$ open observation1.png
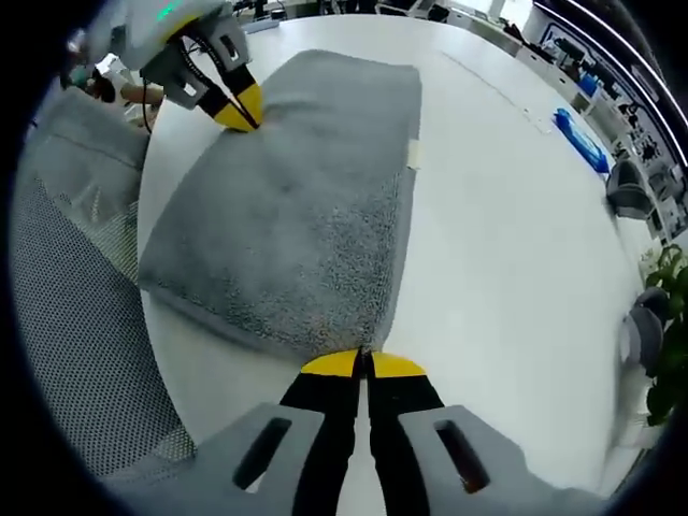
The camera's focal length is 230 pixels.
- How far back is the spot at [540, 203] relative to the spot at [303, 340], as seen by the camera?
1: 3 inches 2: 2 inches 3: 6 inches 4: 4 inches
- 1
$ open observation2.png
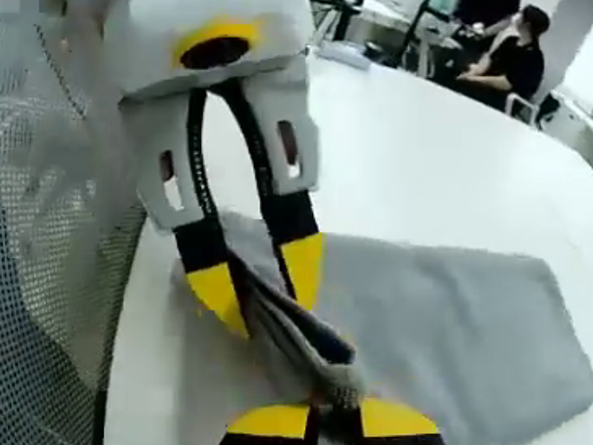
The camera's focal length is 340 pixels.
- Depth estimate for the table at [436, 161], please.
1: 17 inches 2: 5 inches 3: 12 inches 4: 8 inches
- 1
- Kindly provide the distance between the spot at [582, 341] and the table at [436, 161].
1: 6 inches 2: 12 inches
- 2
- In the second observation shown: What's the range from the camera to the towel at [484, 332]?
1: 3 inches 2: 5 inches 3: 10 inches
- 3
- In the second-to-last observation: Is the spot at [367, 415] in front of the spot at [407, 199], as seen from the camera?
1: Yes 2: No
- 1
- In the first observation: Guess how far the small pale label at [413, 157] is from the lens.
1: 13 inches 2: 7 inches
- 2
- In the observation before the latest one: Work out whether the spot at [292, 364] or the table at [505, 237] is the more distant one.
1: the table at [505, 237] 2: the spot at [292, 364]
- 1
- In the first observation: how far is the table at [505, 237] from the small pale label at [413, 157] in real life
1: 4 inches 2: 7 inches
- 1
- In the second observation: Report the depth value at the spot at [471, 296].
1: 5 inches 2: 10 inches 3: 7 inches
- 2
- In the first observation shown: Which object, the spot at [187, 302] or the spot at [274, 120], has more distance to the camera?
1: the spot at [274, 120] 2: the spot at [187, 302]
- 1
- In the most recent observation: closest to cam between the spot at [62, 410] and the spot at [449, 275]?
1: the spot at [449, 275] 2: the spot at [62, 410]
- 2
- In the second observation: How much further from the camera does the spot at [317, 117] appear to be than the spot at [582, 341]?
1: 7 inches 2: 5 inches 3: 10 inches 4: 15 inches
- 1
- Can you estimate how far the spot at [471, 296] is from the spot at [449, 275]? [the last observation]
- 1 inch
